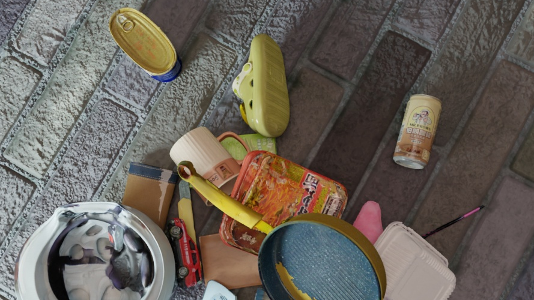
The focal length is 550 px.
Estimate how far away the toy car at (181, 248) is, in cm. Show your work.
Opposite edges: (176, 217), (193, 286)
True span: about 11.9 cm
Span in the image = sqrt((193 - 176)^2 + (286 - 217)^2) = 71 px
Depth = focal length * true span / span in the image = 550 * 11.9 / 71 = 92.2 cm
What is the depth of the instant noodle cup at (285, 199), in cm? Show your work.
Opposite edges: (237, 178), (341, 217)
True span: about 18.3 cm
Span in the image = sqrt((341 - 237)^2 + (217 - 178)^2) = 111 px
Depth = focal length * true span / span in the image = 550 * 18.3 / 111 = 90.7 cm
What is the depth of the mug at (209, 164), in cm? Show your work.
Opposite edges: (177, 139), (239, 173)
True span: about 11.6 cm
Span in the image = sqrt((239 - 177)^2 + (173 - 139)^2) = 71 px
Depth = focal length * true span / span in the image = 550 * 11.6 / 71 = 89.9 cm
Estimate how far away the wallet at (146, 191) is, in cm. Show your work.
Opposite edges: (174, 172), (159, 226)
True span: about 9.9 cm
Span in the image = sqrt((174 - 159)^2 + (226 - 172)^2) = 56 px
Depth = focal length * true span / span in the image = 550 * 9.9 / 56 = 97.2 cm
